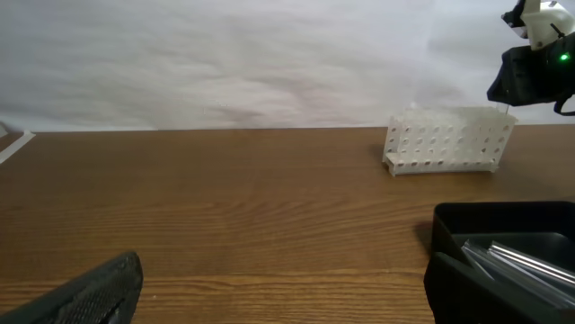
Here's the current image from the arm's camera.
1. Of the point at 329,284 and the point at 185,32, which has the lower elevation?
point at 329,284
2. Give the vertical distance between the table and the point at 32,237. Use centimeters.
0.0
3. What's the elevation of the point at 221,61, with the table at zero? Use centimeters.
13.9
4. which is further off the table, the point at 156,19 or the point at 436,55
point at 156,19
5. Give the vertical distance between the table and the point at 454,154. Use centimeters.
3.4
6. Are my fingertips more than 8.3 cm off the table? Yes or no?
yes
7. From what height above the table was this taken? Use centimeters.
25.7
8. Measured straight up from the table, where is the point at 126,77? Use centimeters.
11.2
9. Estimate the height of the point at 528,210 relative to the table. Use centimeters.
3.6
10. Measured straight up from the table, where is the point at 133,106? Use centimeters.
5.1
